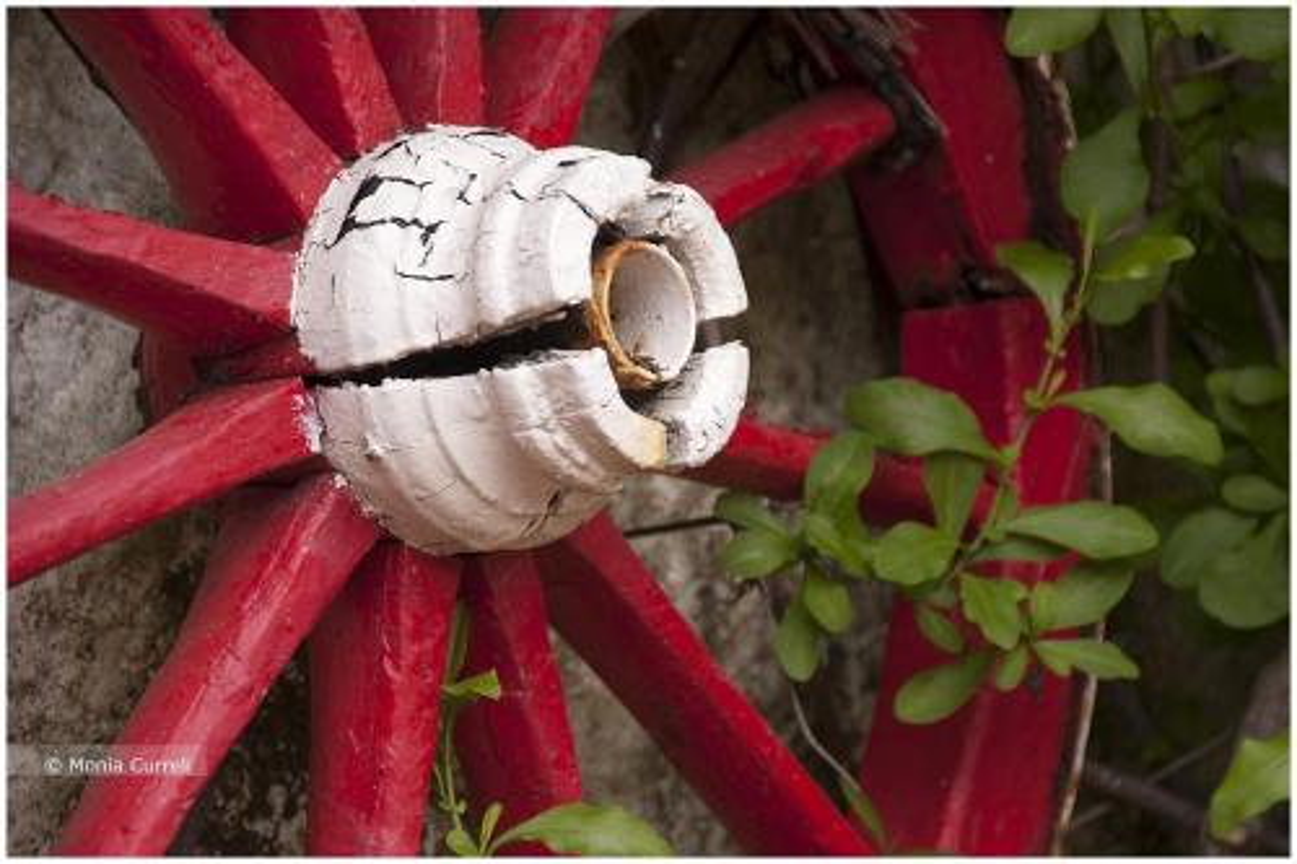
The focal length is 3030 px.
Check the length of the green leaf at pixel (590,831). (Unit: cm) Leave out the unit.
8
Is the green leaf at pixel (590,831) more than 5 cm in width? Yes or no?
No
